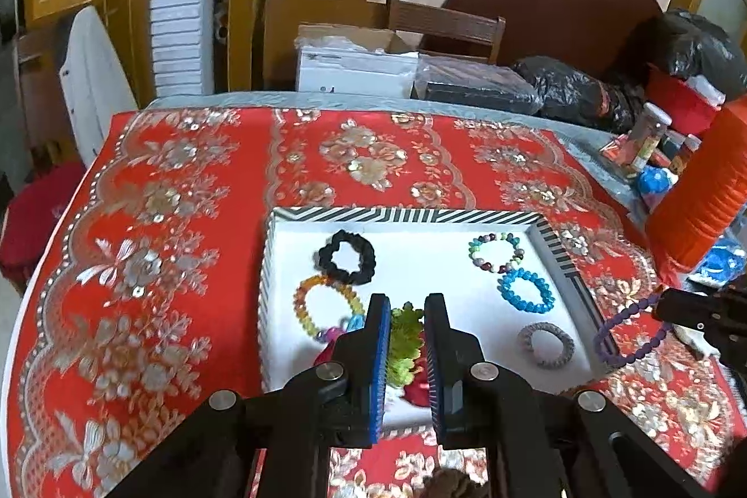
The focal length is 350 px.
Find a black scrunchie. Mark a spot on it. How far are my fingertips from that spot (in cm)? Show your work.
Where the fingertips would meet: pixel (408, 305), depth ≈ 13.1 cm
Black scrunchie: pixel (366, 254), depth ≈ 35.4 cm
Forward = object depth - fingertip depth = 35.4 - 13.1 = 22.3 cm
Right of the fingertips ≈ -4.4 cm
Down from the fingertips ≈ 0.6 cm
Total distance = sqrt(forward^2 + right^2 + down^2) = sqrt(22.3^2 + (-4.4)^2 + 0.6^2) = 22.7 cm
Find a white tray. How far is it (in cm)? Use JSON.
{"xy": [419, 246], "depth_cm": 38.9}
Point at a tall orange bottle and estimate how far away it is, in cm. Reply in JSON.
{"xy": [687, 216], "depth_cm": 40.7}
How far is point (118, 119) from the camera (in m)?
0.424
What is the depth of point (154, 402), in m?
0.194
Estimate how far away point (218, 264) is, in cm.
31.2
